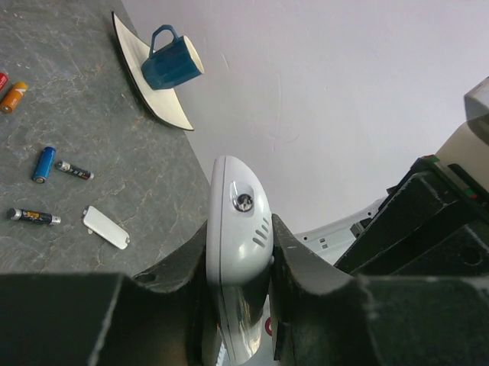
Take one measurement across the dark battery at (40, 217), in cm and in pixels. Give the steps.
True span ≈ 4.3 cm
Edges: (7, 213), (60, 220)
Span in pixels = sqrt((60 - 7)^2 + (220 - 213)^2) = 53 px
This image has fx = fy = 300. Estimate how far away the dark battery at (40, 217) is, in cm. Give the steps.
Depth = focal length * true span / span in pixels = 300 * 4.3 / 53 = 24.3 cm
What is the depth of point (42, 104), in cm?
32.6
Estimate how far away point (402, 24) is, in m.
0.691
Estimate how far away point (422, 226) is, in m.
0.146
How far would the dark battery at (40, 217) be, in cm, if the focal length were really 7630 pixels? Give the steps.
Depth = focal length * true span / span in pixels = 7630 * 4.3 / 53 = 619.0 cm
